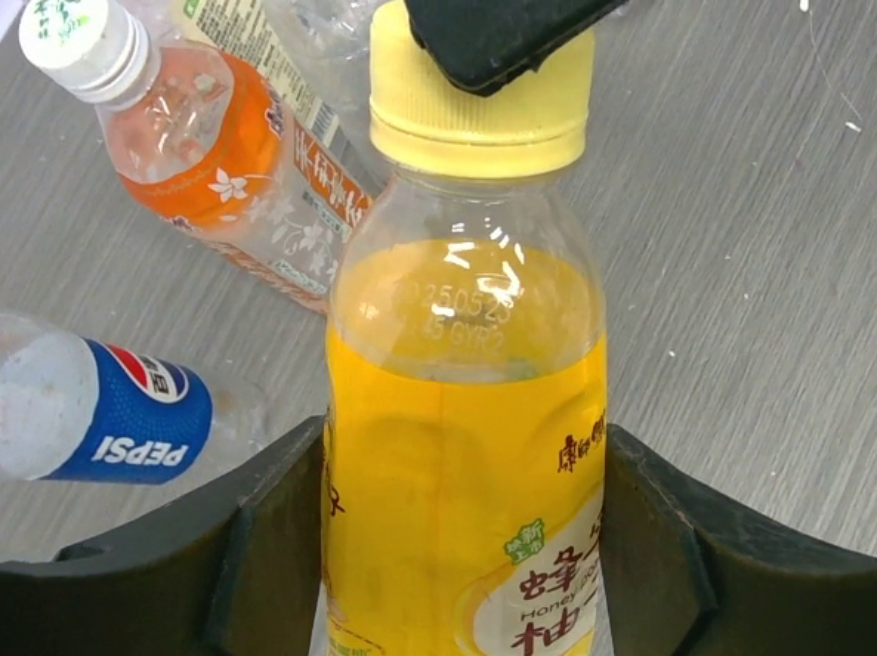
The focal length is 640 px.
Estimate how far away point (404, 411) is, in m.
0.099
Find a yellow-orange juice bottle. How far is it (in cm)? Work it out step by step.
Pixel: (465, 443)
Opposite edges: (327, 353), (605, 358)
Size in pixels = sqrt((605 - 327)^2 + (358 - 353)^2) = 278 px
True size: about 4.7 cm
Distance = focal length * true size / size in pixels = 640 * 4.7 / 278 = 10.8 cm
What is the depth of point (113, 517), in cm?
39.6
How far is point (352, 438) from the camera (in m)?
0.105
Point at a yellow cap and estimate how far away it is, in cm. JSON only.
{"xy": [456, 133], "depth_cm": 8.9}
